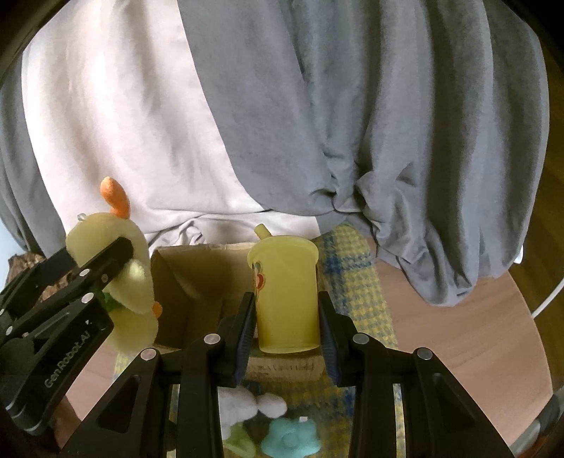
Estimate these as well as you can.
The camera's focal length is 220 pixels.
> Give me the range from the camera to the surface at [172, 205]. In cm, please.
39.3 cm
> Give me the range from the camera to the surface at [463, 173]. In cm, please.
23.3 cm
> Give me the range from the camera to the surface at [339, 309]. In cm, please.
36.5 cm
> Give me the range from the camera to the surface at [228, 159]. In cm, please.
40.4 cm
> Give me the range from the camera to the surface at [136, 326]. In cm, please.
11.9 cm
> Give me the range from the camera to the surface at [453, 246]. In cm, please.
32.2 cm
